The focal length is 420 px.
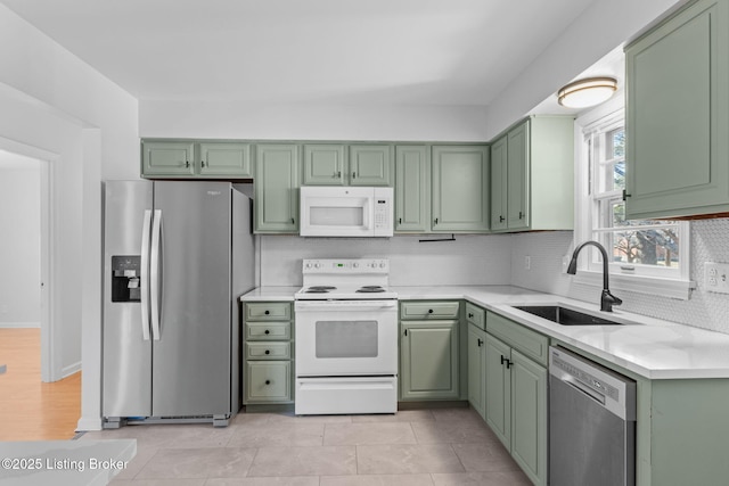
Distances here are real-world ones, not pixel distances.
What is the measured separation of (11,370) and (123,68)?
3325 millimetres

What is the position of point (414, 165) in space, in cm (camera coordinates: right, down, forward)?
(42, -66, 354)

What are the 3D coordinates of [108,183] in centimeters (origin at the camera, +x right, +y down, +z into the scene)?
(-172, -40, 279)

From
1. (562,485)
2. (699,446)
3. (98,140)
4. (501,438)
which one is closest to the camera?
(699,446)

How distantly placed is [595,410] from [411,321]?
69.2 inches

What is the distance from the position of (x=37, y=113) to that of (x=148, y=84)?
162cm

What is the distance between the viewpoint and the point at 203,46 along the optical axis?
2508mm

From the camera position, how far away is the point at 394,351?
3098 mm

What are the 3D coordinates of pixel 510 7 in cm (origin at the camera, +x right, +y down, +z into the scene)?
(74, -119, 210)

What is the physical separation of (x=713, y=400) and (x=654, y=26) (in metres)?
1.42

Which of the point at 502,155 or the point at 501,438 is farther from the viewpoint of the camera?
the point at 502,155

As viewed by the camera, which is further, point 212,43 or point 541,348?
point 212,43

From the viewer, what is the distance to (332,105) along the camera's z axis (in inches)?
138

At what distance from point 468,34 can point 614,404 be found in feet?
6.60

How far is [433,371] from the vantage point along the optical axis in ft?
10.4

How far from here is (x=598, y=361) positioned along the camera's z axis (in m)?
1.49

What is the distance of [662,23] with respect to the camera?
163cm

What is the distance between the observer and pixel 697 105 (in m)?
1.46

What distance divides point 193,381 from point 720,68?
125 inches

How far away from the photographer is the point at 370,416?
3062 mm

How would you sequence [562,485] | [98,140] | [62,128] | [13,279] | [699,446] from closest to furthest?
[699,446], [562,485], [98,140], [62,128], [13,279]

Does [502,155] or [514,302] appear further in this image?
[502,155]

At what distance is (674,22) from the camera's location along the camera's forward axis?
1562mm
